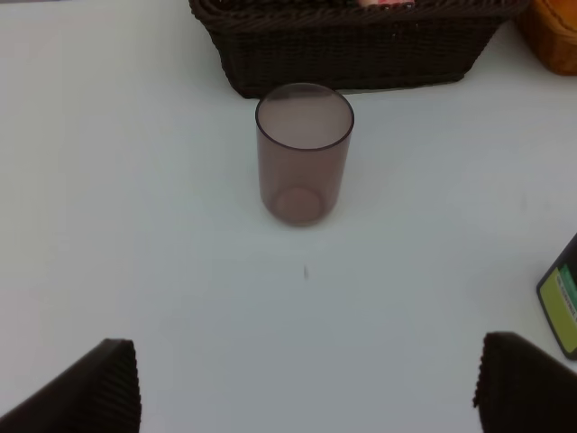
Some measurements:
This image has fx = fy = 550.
Where does the cup lie, in cm, relative to the point between the gripper's closed fingertips? Use camera axes x right, y down, z forward. [0.5, -10.3, 27.5]
